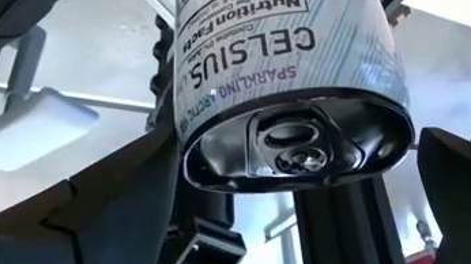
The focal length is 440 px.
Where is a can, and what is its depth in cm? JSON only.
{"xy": [291, 94], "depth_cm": 9.1}
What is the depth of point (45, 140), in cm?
58.0
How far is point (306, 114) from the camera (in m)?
0.10
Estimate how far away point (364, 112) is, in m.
0.10
